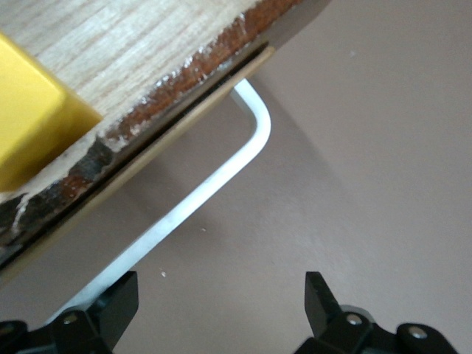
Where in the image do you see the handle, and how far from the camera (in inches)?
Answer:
214,185, 5 in
